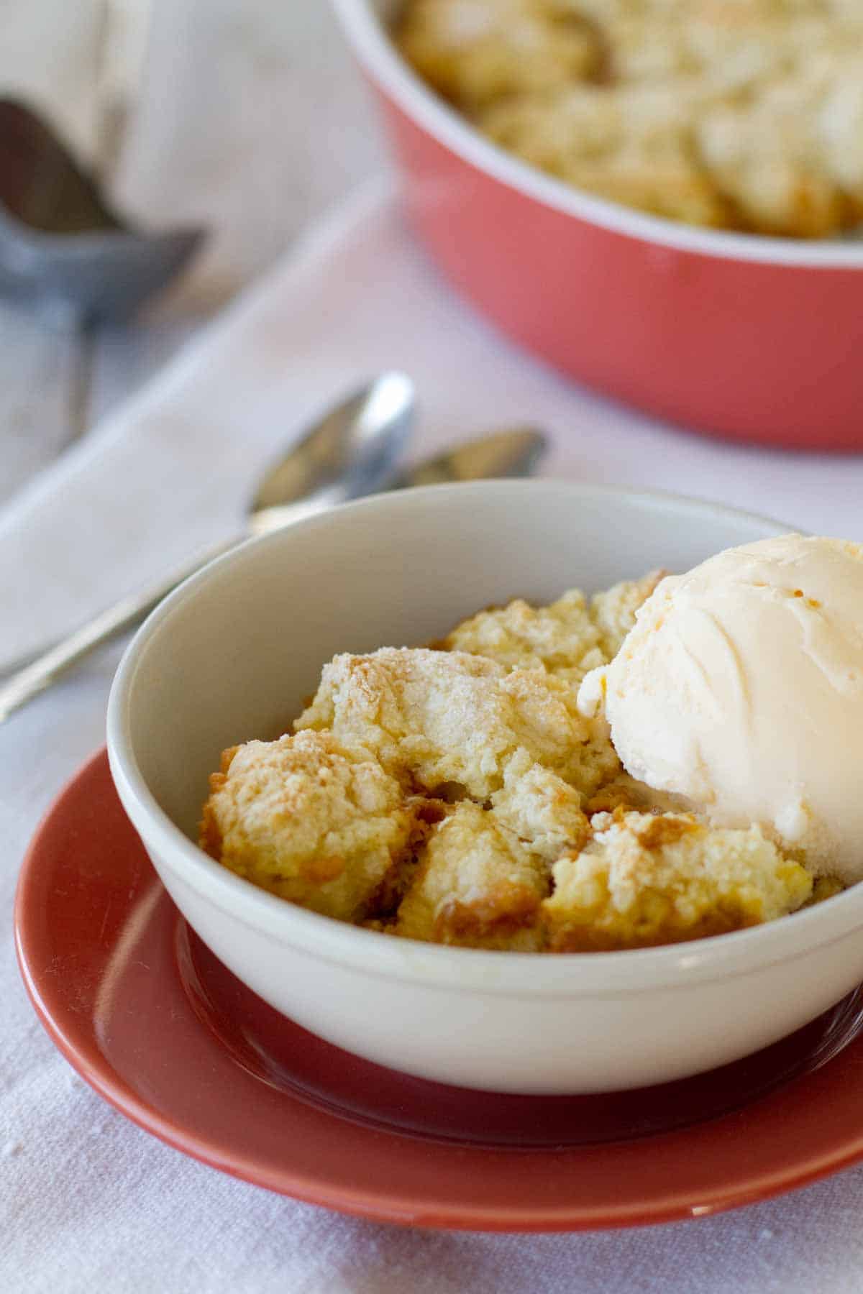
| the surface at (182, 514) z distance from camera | 565 mm. |
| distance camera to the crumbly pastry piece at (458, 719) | 377 mm. |
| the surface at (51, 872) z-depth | 395 mm. |
